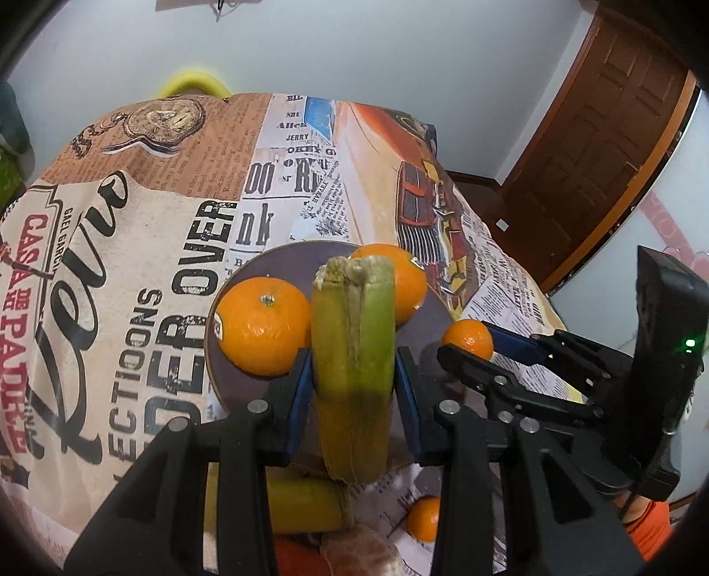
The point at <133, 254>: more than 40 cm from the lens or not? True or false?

False

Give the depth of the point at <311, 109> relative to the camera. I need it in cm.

37.2 cm

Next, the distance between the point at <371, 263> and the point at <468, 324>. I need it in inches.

4.1 in

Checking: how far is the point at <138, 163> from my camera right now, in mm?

212 mm

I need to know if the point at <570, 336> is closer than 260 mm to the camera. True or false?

True

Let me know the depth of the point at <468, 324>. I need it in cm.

16.8 cm

